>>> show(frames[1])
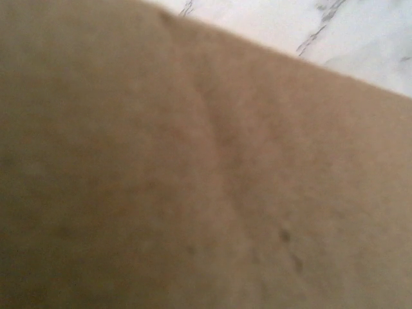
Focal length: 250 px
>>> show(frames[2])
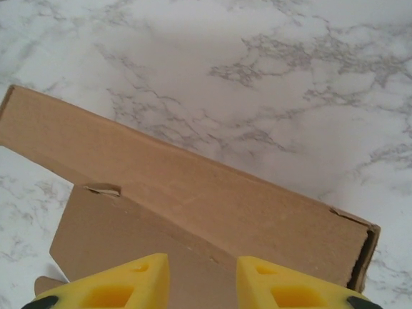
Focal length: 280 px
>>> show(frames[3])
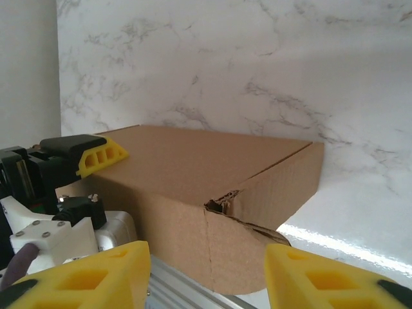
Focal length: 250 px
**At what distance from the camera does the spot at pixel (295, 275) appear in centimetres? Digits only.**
6.6

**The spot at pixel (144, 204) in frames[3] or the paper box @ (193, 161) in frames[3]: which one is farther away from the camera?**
paper box @ (193, 161) in frames[3]

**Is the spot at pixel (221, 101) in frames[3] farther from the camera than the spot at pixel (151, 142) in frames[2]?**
yes

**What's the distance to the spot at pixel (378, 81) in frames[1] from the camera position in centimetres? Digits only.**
7.9

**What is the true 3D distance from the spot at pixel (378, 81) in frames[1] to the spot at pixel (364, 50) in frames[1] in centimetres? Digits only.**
1.1

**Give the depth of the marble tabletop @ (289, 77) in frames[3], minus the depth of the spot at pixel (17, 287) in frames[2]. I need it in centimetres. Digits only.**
-14.9

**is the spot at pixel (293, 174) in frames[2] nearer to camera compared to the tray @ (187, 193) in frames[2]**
no

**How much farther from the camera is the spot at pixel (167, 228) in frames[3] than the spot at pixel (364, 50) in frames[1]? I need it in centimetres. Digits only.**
6.7

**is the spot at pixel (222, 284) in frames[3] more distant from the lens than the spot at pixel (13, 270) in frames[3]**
yes

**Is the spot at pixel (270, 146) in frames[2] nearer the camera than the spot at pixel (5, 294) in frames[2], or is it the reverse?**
spot at pixel (270, 146) in frames[2]

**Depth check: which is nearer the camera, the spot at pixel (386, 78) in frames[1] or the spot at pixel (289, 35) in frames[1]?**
spot at pixel (386, 78) in frames[1]

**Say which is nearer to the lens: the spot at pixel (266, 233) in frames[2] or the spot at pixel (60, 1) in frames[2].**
spot at pixel (266, 233) in frames[2]

